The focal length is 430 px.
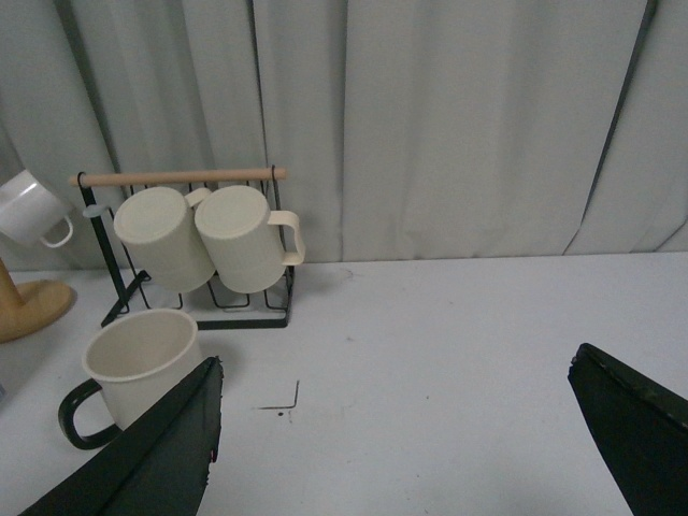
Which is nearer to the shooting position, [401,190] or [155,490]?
[155,490]

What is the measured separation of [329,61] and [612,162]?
39.0 cm

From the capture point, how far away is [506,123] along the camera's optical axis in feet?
1.74

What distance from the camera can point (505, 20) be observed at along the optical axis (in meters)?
0.47

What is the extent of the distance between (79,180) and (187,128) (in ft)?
0.45

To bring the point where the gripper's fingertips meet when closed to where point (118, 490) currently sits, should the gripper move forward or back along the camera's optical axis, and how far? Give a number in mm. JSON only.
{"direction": "back", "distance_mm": 38}

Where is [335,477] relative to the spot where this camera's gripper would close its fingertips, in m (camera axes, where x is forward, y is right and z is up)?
(0.253, -0.015, -0.156)

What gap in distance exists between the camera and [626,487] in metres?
0.08

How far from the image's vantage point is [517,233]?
636 millimetres

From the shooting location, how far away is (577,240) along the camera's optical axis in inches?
25.41

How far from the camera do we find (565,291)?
1.909 ft

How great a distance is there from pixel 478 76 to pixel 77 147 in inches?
19.39

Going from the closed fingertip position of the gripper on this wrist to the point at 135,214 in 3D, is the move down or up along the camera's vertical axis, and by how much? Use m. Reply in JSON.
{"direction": "up", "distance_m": 0.073}

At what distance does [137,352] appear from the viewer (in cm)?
41.5

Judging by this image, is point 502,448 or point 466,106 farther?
point 466,106

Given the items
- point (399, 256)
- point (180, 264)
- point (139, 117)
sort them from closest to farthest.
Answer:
point (180, 264), point (139, 117), point (399, 256)

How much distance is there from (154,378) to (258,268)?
16.3cm

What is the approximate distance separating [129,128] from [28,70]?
112mm

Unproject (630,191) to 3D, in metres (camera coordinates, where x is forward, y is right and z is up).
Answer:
(0.588, 0.396, 0.099)

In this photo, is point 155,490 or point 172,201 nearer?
point 155,490

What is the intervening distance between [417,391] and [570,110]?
0.39 metres

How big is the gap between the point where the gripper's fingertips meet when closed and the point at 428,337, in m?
0.42

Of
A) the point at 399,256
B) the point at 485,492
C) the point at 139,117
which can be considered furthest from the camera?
the point at 399,256

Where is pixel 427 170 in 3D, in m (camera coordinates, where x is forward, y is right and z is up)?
(0.566, 0.110, 0.123)

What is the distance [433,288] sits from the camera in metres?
0.59

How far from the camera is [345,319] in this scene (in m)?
0.54

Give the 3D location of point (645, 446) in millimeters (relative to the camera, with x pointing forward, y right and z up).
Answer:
(77, 55, -34)
